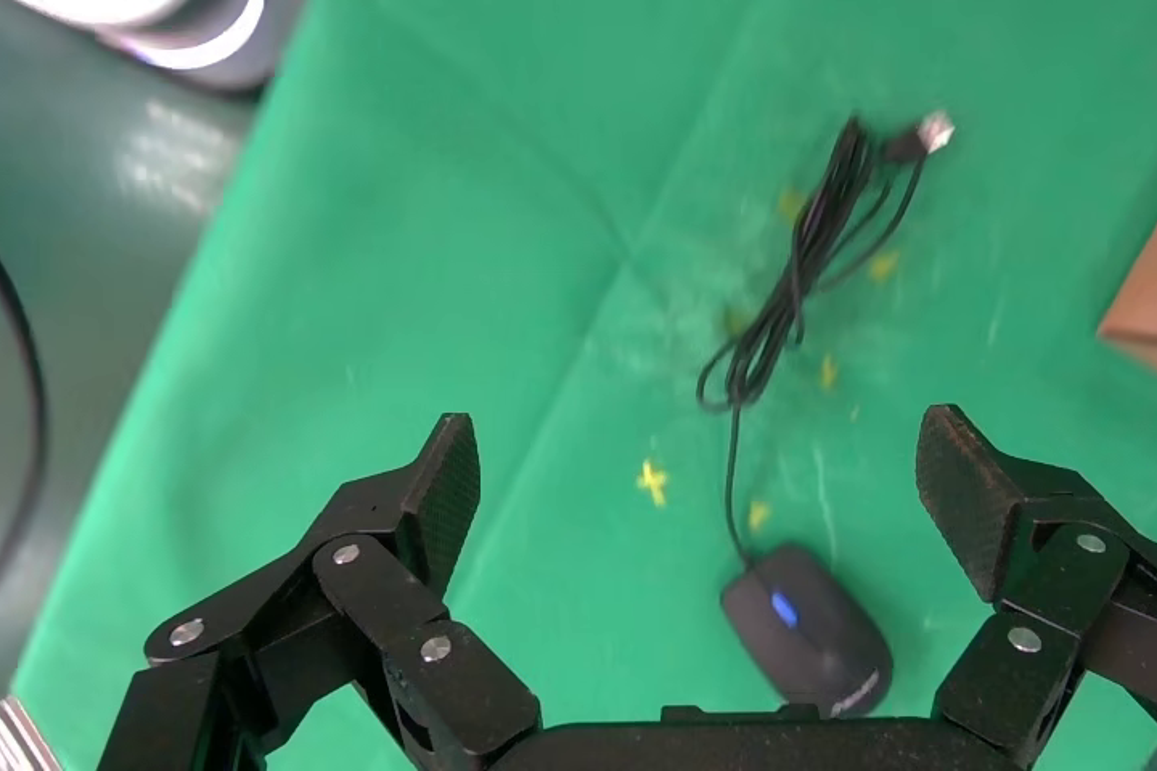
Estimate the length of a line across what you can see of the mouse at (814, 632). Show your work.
Physical span ≈ 5.9 cm
Opposite edges: (765, 676), (852, 599)
Span in pixels = √((852 − 765)² + (676 − 599)²) = 116 px
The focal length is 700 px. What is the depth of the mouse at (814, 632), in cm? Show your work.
Depth = focal length × physical span / span in pixels = 700 × 5.9 / 116 = 35.6 cm
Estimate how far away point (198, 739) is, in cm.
7.3
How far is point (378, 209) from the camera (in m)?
0.284
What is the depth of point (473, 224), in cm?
29.3
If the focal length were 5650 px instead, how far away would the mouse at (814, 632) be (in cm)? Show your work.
Depth = focal length × physical span / span in pixels = 5650 × 5.9 / 116 = 287.4 cm
